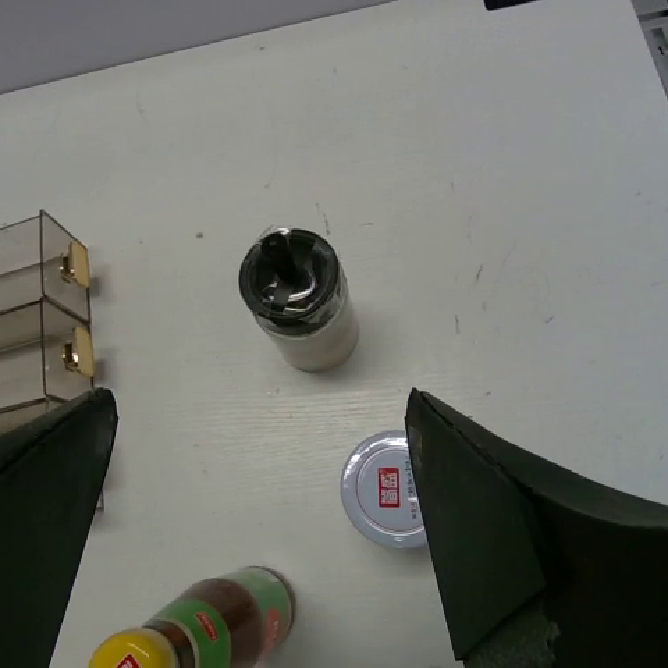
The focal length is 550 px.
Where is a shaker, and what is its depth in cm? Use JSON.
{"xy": [304, 299], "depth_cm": 31.5}
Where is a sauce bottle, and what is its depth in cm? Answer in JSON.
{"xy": [206, 633], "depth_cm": 24.5}
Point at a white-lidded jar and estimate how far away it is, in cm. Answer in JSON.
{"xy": [387, 489], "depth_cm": 28.7}
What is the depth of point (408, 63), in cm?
48.4
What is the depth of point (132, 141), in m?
0.525
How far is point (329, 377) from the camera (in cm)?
41.1
